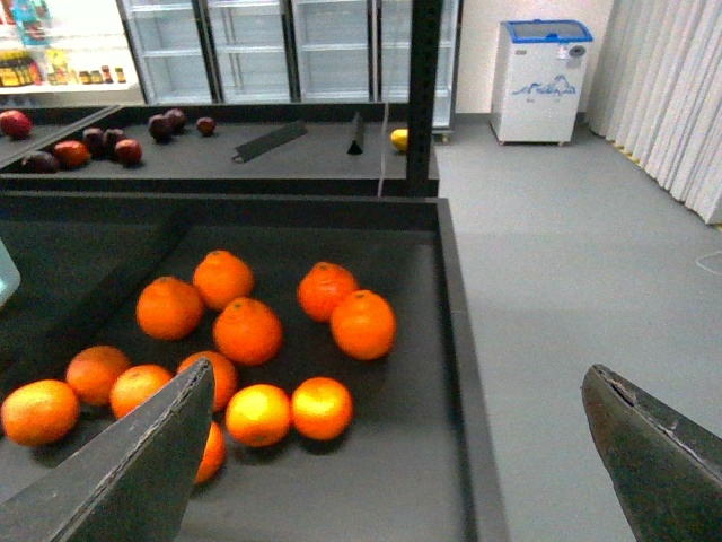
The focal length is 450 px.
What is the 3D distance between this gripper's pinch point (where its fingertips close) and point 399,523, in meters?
0.408

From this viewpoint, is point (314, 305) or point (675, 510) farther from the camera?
point (314, 305)

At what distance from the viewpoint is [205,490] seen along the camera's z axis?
0.469m

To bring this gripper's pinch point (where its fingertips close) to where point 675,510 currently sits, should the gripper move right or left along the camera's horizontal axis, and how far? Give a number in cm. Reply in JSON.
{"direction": "right", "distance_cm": 4.5}

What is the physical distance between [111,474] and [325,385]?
1.546 feet

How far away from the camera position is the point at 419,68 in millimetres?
954

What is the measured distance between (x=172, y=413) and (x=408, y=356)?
577mm

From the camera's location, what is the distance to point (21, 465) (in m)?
0.499

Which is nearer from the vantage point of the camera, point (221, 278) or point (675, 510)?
point (675, 510)

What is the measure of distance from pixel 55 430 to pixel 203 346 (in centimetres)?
21.0

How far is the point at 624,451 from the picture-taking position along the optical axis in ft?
0.280

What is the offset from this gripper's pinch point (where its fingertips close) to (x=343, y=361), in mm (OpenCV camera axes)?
(-33, 98, 533)

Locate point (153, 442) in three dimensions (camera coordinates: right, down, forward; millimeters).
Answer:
(-35, 28, 75)

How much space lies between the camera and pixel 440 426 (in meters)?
0.537

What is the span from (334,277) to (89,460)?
0.602 meters

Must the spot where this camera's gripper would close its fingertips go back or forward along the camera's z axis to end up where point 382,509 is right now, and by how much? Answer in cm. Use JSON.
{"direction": "forward", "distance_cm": 35.3}

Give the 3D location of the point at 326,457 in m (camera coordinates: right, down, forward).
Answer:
(-0.039, 0.204, 0.503)

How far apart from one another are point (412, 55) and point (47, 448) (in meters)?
0.925

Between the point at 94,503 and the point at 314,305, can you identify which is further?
the point at 314,305

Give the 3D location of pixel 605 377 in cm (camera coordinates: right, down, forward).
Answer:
(5.1, 2.1, 9.2)

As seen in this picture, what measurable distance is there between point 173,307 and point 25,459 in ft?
0.788

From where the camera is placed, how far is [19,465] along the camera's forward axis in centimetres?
49.9

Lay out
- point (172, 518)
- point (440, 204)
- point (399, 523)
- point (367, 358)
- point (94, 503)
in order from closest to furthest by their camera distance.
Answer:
point (94, 503), point (172, 518), point (399, 523), point (367, 358), point (440, 204)

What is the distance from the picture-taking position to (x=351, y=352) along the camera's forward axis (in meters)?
0.607

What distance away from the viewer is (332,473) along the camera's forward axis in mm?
488

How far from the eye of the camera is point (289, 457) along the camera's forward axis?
1.649 feet

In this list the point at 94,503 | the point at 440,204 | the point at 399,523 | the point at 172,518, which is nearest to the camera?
the point at 94,503
